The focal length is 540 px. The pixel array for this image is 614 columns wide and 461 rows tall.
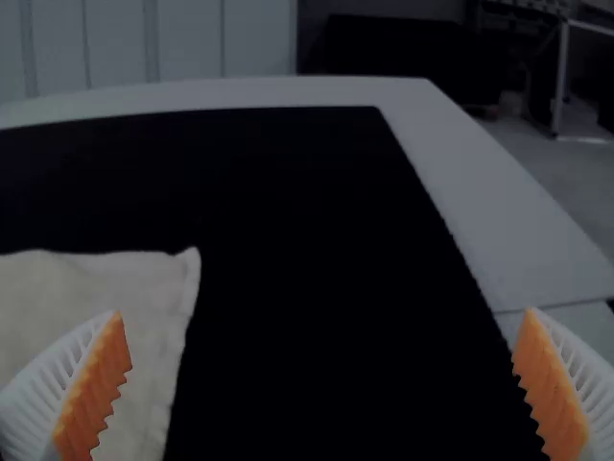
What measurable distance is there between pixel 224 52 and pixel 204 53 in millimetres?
131

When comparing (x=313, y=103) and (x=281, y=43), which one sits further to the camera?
(x=281, y=43)

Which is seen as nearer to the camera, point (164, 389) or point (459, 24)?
point (164, 389)

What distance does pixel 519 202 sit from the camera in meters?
0.611

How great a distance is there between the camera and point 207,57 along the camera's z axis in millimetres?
3159

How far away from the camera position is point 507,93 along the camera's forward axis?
3498 mm

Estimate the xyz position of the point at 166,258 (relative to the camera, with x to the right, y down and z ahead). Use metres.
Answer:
(-0.133, 0.017, 0.463)

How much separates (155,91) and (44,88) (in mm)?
2731

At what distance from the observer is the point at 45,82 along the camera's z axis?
3069 mm

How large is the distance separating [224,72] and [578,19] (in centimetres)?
267.3

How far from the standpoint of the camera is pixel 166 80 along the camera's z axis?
3.202 m

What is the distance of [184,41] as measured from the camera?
10.133 feet

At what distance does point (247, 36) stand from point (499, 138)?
5.490 feet

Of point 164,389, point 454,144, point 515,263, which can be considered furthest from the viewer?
point 454,144

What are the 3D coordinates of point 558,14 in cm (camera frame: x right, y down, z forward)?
(182.5, -168.0, 319.7)

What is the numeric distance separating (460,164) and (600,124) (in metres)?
3.374

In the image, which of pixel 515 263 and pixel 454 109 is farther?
pixel 454 109

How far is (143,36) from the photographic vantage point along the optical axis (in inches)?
119.28

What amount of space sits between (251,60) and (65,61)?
1.299 m

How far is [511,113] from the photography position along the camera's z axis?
3.342 meters

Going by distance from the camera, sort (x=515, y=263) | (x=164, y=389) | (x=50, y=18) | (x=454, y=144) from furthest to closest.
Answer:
(x=50, y=18), (x=454, y=144), (x=515, y=263), (x=164, y=389)

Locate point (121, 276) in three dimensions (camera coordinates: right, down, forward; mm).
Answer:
(-169, 31, 438)

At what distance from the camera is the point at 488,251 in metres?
0.513
